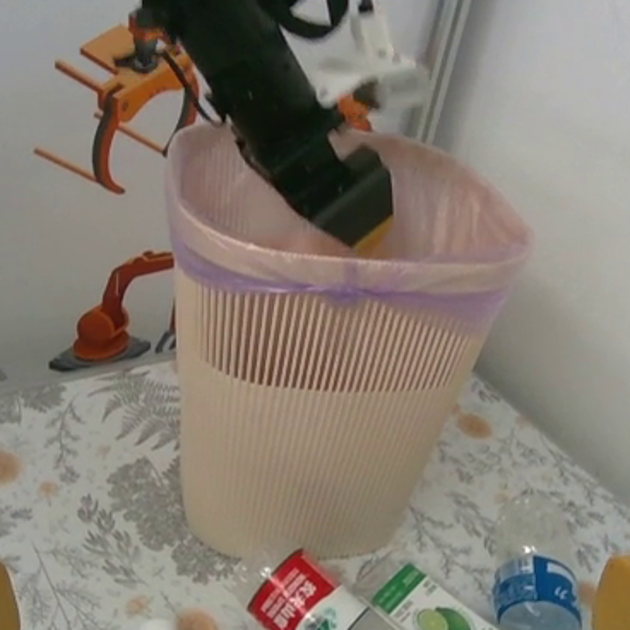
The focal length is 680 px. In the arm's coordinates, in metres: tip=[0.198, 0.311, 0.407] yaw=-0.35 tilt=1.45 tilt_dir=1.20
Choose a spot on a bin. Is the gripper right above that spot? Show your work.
Bin: at (334, 399)
Going straight down, the gripper lands: below the image
Error right in the image ≈ 0.053 m
Error up in the image ≈ 0.300 m
Image right, in the arm's axes = (cos(yaw), sin(yaw)) = (cos(-0.35), sin(-0.35)) = (0.939, -0.343)
Image up, in the arm's axes = (-sin(yaw), cos(yaw)) = (0.343, 0.939)
Move = error right * image right + error up * image up = 0.053 * (0.939, -0.343) + 0.300 * (0.343, 0.939) = (0.153, 0.264) m
Target = tip + move = (0.198, 0.311) + (0.153, 0.264) = (0.351, 0.575) m
Length of the move = sqrt(0.153^2 + 0.264^2) = 0.305 m
Lined up (within 0.02 m)? 0.305 >= 0.02, so no
